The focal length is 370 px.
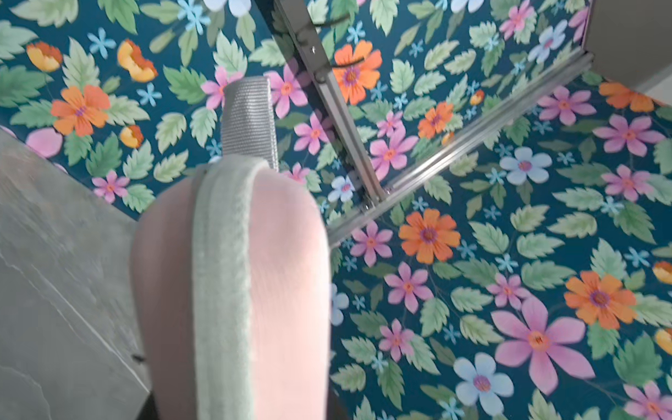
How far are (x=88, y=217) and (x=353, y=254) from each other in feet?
2.00

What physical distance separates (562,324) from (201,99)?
2.333 feet

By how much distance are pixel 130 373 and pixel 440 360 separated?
1.904 ft

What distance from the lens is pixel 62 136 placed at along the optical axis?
1.431ft

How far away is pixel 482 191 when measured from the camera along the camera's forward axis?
901 millimetres

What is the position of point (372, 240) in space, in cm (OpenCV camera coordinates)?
(7.3, 6.4, 92.7)

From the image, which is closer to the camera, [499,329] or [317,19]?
[317,19]

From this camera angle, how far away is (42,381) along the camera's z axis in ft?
0.92

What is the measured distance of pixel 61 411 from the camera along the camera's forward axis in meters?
0.29

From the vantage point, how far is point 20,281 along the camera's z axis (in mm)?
300

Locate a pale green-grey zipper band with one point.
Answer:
(224, 292)

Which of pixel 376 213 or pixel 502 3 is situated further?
pixel 376 213

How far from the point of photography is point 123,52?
411 mm

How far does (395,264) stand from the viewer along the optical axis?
888mm

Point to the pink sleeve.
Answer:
(287, 319)

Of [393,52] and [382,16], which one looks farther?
[393,52]

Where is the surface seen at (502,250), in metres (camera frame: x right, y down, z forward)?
(0.315, 0.068, 0.841)

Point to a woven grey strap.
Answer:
[248, 121]

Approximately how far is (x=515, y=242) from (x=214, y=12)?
2.304 ft

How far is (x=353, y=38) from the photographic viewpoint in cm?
58.4
